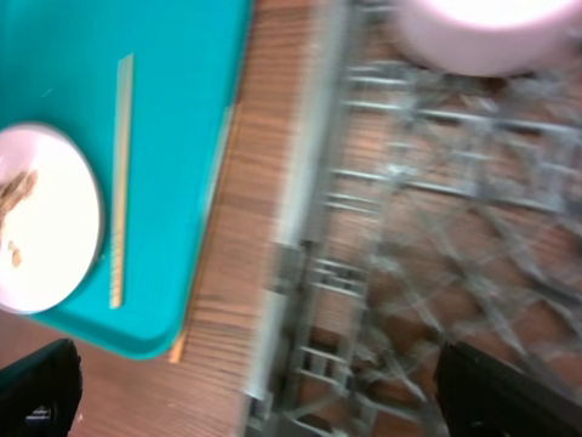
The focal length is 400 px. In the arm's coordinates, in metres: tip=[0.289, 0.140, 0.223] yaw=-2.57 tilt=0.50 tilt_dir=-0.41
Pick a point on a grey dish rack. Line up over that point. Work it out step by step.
Grey dish rack: pixel (464, 230)
Where the gripper would land: (342, 256)
Error right in the image ~ 0.088 m
Error up in the image ~ 0.023 m
Image right, in the arm's axes = (cos(yaw), sin(yaw)) = (cos(-2.57), sin(-2.57)) = (-0.841, -0.541)
Image up, in the arm's axes = (-sin(yaw), cos(yaw)) = (0.541, -0.841)
Move = error right * image right + error up * image up = 0.088 * (-0.841, -0.541) + 0.023 * (0.541, -0.841) = (-0.062, -0.067) m
New position = tip + move = (0.289, 0.140) + (-0.062, -0.067) = (0.227, 0.073) m
Distance to move = sqrt((-0.062)**2 + (-0.067)**2) = 0.091 m
Lined up before moving (within 0.02 m)? 0.091 >= 0.02, so no
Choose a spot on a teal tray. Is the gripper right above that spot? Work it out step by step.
Teal tray: pixel (56, 41)
Where the gripper would land: (342, 256)
Error right in the image ~ -0.294 m
Error up in the image ~ 0.210 m
Image right, in the arm's axes = (cos(yaw), sin(yaw)) = (cos(-2.57), sin(-2.57)) = (-0.841, -0.541)
Image up, in the arm's axes = (-sin(yaw), cos(yaw)) = (0.541, -0.841)
Move = error right * image right + error up * image up = -0.294 * (-0.841, -0.541) + 0.210 * (0.541, -0.841) = (0.361, -0.018) m
New position = tip + move = (0.289, 0.140) + (0.361, -0.018) = (0.650, 0.122) m
Distance to move = sqrt(0.361**2 + (-0.018)**2) = 0.361 m
Lined up (within 0.02 m)? 0.361 >= 0.02, so no
